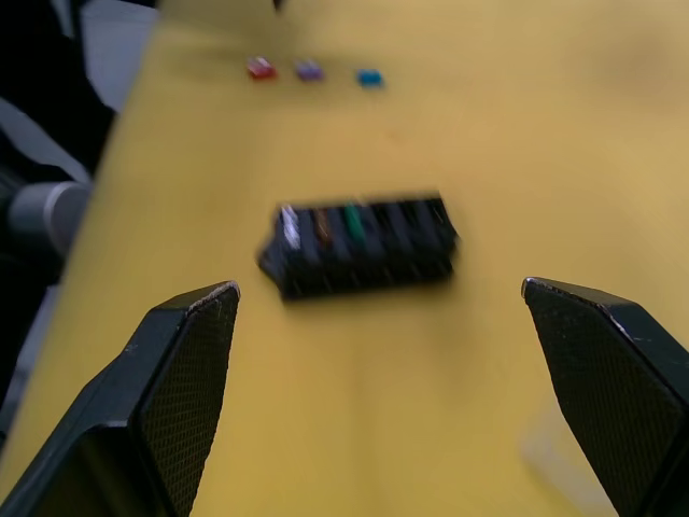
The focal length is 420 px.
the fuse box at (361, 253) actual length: 0.10 meters
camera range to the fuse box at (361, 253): 0.20 meters
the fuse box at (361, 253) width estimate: 0.04 meters
